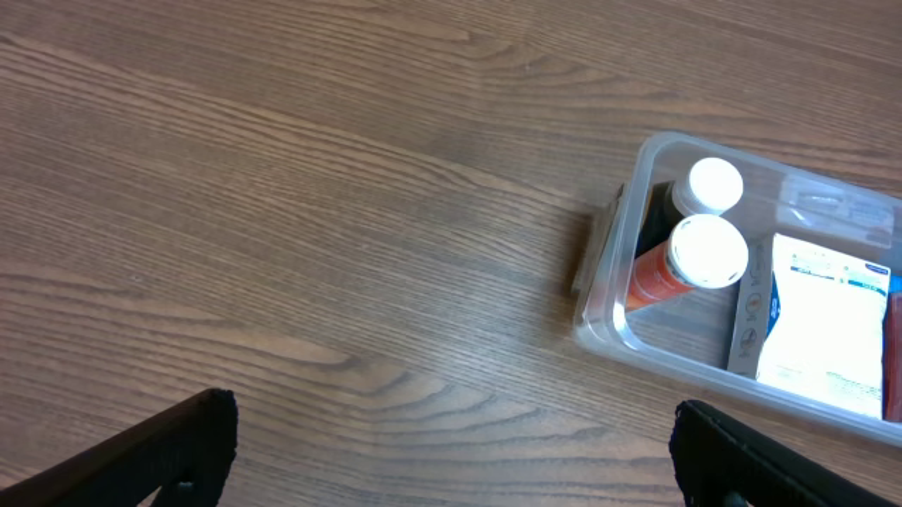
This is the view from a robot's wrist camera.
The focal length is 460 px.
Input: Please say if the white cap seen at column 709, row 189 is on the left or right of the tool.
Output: right
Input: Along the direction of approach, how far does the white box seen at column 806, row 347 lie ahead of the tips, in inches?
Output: 6.7 inches
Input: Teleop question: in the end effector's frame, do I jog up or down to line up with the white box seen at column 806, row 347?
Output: down
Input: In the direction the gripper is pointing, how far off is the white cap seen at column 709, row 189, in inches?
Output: 6.3 inches
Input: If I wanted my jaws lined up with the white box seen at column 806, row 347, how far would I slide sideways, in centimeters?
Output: right by 23.2 centimeters
